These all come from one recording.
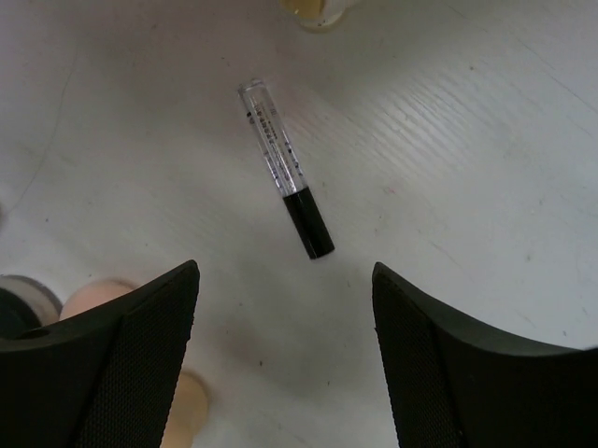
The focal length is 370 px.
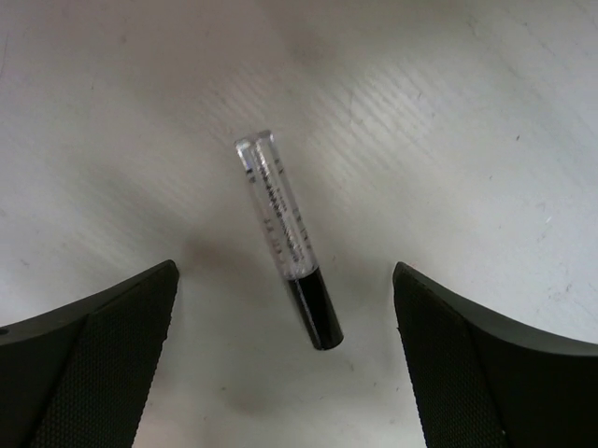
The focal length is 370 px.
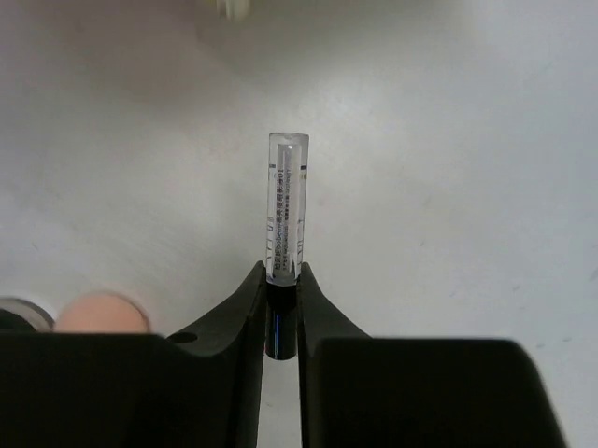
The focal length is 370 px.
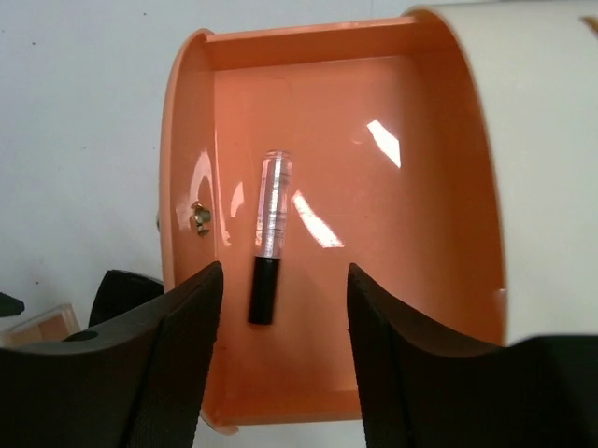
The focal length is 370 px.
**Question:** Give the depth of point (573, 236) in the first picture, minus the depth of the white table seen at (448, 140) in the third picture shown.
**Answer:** -0.074 m

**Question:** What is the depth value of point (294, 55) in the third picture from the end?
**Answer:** 0.133 m

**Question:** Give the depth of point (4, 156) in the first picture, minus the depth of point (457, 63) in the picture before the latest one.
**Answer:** -0.051 m

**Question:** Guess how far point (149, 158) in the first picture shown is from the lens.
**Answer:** 0.189 m

